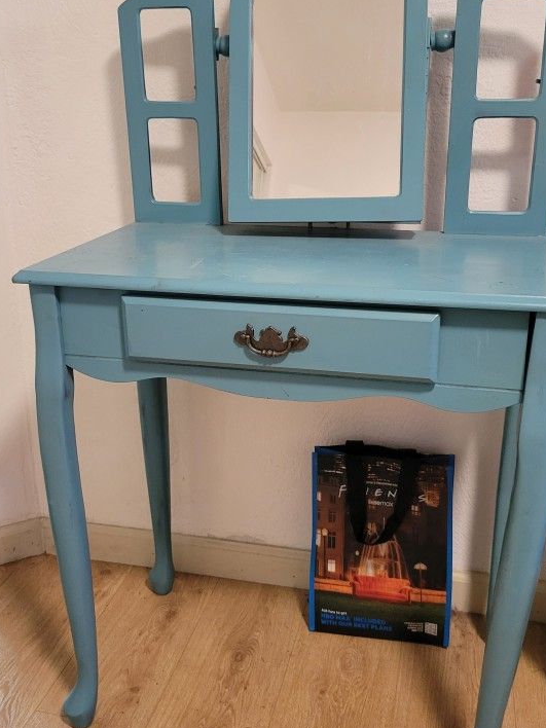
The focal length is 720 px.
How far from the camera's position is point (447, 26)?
117 centimetres

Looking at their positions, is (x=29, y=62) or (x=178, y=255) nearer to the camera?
(x=178, y=255)

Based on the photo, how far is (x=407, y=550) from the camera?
1.40 metres

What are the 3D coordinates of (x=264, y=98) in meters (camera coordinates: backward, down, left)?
(-1.19, -0.44, 0.01)

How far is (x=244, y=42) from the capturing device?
45.5 inches

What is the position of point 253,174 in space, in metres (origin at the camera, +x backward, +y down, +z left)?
(-1.21, -0.32, 0.03)

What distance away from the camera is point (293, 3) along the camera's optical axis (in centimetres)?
115

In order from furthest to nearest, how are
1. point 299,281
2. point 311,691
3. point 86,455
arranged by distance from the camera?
point 86,455 > point 311,691 > point 299,281

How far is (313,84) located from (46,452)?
0.72 m

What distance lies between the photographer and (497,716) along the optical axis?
3.44ft

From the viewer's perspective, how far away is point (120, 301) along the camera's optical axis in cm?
98

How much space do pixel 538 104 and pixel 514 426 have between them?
51cm

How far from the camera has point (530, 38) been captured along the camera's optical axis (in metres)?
1.15

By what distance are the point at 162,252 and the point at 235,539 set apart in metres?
0.74

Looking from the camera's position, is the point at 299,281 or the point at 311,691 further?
the point at 311,691

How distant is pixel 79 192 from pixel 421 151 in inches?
26.7

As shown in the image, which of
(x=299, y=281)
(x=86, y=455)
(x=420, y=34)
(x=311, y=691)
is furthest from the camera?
(x=86, y=455)

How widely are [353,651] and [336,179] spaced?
2.88 feet

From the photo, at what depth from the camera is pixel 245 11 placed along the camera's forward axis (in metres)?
1.15

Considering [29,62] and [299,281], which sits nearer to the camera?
[299,281]

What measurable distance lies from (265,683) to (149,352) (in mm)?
696

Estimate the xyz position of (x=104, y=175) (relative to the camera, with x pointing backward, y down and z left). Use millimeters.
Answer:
(-1392, -368, 328)

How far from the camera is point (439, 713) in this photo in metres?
1.26
